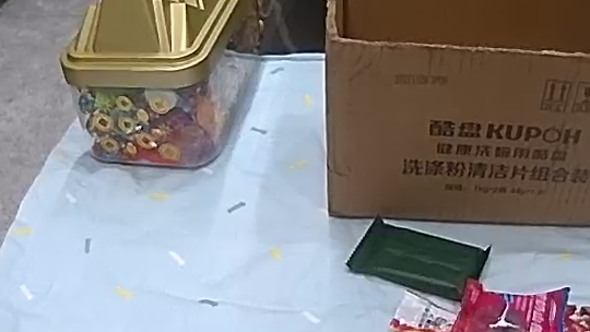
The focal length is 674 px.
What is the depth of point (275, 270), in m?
0.46
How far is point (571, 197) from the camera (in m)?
0.47
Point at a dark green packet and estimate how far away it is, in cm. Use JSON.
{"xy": [415, 254], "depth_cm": 46.6}
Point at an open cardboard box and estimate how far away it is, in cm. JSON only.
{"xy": [501, 88], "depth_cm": 41.3}
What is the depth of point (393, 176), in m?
0.47
